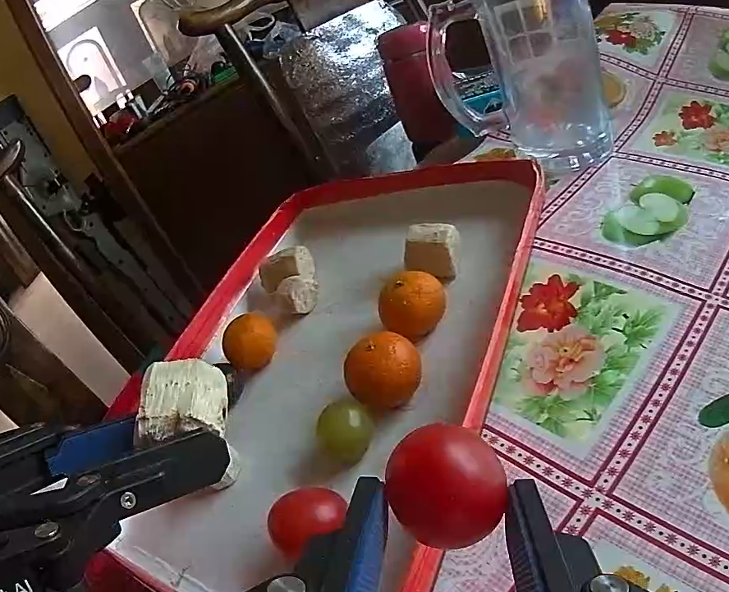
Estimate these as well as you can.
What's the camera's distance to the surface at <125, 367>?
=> Around 46.0 in.
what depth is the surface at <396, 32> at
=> Around 18.9 in.
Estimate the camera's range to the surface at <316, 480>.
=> Around 8.7 in.
